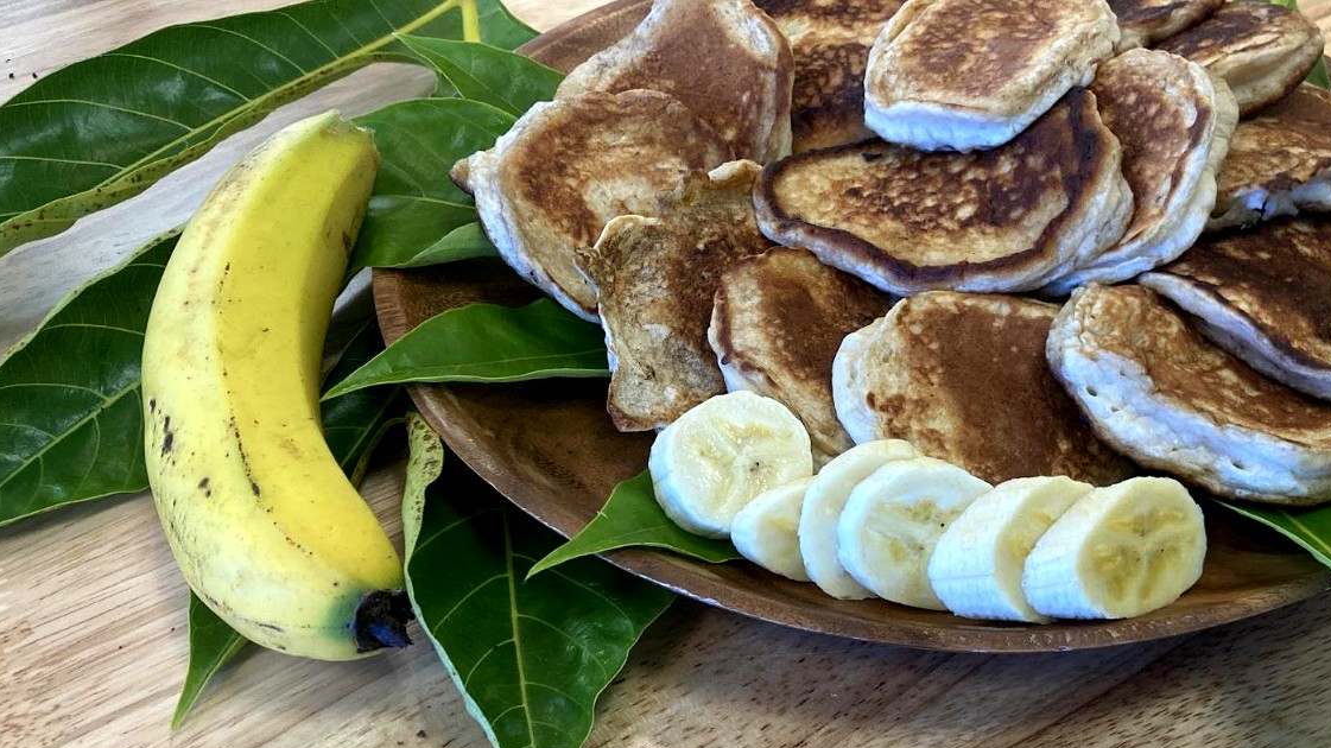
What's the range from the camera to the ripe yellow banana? The ripe yellow banana sits about 466 millimetres away.
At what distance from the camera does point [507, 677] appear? Somewhere near 437 millimetres.
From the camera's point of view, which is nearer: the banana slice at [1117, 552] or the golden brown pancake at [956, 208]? The banana slice is the nearer one.
